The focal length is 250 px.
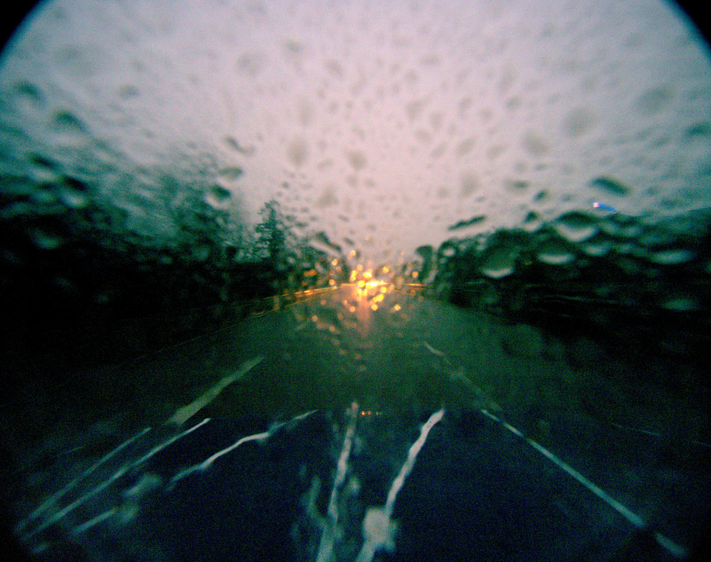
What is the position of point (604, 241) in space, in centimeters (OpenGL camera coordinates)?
(5237, 903, -5278)

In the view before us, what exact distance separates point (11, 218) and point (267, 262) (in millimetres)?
33090

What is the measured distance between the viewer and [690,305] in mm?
4788

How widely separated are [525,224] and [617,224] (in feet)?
54.4

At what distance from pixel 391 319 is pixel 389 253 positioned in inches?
290

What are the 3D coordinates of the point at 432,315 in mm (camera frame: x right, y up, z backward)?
(3527, -1491, -11669)

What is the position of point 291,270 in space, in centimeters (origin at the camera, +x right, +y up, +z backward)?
(-1402, 291, -5329)

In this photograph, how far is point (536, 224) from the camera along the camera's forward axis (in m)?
60.5

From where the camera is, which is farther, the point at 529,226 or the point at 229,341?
the point at 529,226

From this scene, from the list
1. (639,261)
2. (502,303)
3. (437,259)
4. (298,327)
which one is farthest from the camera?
(437,259)

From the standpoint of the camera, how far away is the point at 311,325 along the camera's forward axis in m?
9.91

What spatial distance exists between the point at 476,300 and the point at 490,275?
52.9 m

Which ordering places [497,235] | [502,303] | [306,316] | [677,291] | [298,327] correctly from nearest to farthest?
[298,327], [502,303], [306,316], [677,291], [497,235]

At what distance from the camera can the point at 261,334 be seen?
28.6 feet

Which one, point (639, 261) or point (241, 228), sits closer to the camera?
point (241, 228)

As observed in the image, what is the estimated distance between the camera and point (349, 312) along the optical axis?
13737mm

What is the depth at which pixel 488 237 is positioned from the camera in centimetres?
6486

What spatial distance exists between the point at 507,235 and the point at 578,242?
13.0 metres

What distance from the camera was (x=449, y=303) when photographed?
1671cm

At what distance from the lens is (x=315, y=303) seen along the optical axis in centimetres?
2073

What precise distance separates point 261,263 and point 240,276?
20.9 metres

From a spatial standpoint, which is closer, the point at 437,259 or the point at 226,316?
the point at 226,316

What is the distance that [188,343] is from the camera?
821 centimetres
